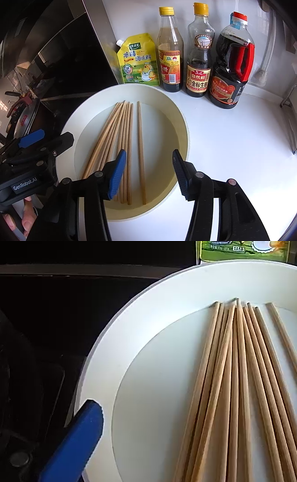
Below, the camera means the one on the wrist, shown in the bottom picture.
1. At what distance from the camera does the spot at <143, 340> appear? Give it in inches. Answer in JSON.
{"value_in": 11.0}
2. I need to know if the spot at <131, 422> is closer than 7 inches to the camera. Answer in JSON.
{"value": false}
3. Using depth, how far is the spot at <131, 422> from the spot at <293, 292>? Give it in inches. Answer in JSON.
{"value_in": 8.3}
